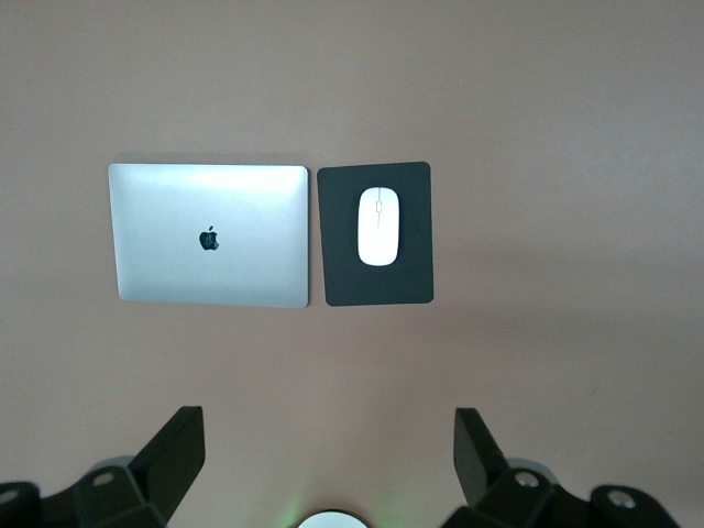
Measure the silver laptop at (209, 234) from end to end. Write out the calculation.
True size: about 30.3 cm
Edge pixels: (113, 233), (307, 237)
Size in pixels = sqrt((307 - 113)^2 + (237 - 233)^2) = 194 px
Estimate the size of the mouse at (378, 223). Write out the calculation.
True size: about 11.2 cm
Edge pixels: (378, 187), (378, 265)
Size in pixels = 265 - 187 = 78 px
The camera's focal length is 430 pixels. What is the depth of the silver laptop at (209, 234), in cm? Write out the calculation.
Distance from the camera = focal length * true size / size in pixels = 430 * 30.3 / 194 = 67.2 cm
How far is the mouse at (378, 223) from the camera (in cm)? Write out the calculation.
Distance from the camera = focal length * true size / size in pixels = 430 * 11.2 / 78 = 61.7 cm
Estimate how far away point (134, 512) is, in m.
0.086
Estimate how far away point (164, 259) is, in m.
0.656
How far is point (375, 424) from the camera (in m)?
0.687
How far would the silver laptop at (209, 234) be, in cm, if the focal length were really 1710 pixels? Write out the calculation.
Distance from the camera = focal length * true size / size in pixels = 1710 * 30.3 / 194 = 267.1 cm
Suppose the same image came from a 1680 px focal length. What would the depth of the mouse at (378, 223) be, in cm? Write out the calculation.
Distance from the camera = focal length * true size / size in pixels = 1680 * 11.2 / 78 = 241.2 cm
